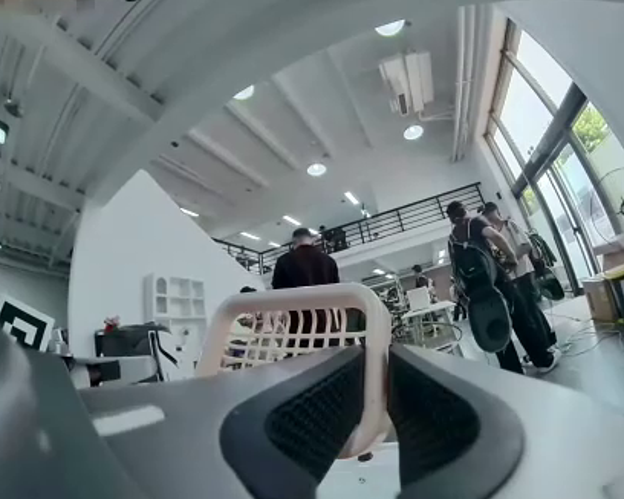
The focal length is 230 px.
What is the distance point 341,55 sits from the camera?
375.9 cm

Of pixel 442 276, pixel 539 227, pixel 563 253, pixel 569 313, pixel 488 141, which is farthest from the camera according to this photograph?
pixel 442 276

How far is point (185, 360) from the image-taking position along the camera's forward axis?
332.1 cm

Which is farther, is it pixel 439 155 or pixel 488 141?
pixel 439 155

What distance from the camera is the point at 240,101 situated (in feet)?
16.135

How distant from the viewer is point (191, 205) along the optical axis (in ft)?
26.346

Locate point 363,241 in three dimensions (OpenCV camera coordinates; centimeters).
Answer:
(145.3, -23.8, 656.2)

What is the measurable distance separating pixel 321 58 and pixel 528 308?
17.715ft

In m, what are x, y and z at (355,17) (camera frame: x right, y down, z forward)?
(0.148, -1.256, 0.909)

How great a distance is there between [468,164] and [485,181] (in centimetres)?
90.4

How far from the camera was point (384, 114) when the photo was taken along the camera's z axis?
204.64 inches

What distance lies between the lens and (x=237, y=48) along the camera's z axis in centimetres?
109.1

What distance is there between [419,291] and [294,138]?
5.489 meters

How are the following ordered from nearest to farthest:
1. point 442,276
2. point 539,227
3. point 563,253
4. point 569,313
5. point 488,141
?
point 569,313 < point 563,253 < point 539,227 < point 488,141 < point 442,276

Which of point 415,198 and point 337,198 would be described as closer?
point 415,198

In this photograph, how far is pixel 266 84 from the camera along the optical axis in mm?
4542

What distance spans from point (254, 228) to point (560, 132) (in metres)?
8.973

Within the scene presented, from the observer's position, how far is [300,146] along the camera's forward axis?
6556mm

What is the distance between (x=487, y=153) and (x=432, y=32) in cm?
301.1

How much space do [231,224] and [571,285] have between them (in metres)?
9.745

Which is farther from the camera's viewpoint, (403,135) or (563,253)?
(403,135)

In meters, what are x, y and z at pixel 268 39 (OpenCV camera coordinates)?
(-0.321, -1.154, 1.047)

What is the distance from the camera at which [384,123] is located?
216.58 inches
